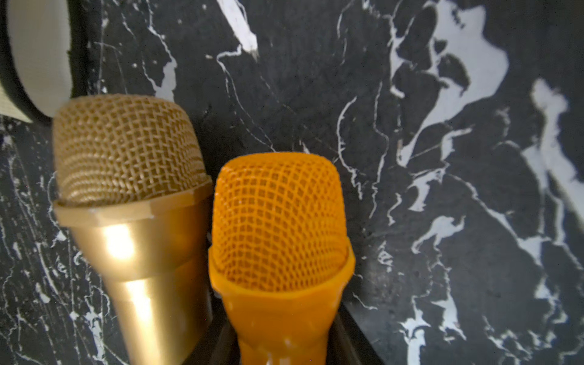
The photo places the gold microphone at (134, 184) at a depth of 0.06 meters.
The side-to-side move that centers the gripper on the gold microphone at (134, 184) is 0.04 meters left.
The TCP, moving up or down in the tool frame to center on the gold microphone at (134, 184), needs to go 0.06 meters up.
